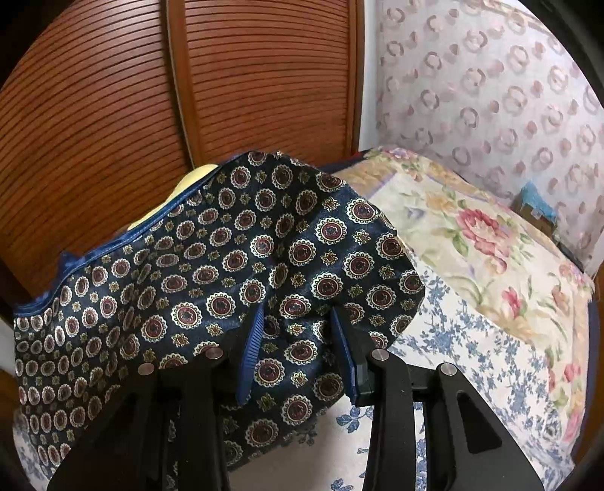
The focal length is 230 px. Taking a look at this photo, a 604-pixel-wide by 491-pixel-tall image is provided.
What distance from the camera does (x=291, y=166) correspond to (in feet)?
0.502

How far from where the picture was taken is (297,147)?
79.5cm

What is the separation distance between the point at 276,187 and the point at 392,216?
2.043 ft

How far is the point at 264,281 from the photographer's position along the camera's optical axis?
130 millimetres

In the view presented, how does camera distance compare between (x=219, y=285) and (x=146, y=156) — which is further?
(x=146, y=156)

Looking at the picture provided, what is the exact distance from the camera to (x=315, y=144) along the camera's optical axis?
846mm

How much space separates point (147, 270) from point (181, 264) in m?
0.027

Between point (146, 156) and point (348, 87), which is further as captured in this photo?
point (348, 87)

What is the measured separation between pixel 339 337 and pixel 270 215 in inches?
3.63

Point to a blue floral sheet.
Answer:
(453,340)

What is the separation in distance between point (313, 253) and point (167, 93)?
59.9 centimetres

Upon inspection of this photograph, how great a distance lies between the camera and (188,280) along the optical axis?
0.130m

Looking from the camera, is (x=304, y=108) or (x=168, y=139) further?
(x=304, y=108)

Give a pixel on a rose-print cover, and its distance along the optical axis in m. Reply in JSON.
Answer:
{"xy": [472, 234], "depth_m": 0.644}

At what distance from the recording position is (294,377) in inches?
3.67

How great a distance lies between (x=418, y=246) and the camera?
1.969ft

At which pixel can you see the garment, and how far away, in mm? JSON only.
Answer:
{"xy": [227, 245], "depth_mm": 147}

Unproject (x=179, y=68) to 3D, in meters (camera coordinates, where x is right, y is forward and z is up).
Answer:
(-0.275, 0.372, 0.433)

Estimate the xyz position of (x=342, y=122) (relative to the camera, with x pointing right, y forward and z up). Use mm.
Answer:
(201, 876, 549)

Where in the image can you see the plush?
[196, 173]

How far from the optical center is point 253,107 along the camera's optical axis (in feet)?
1.921
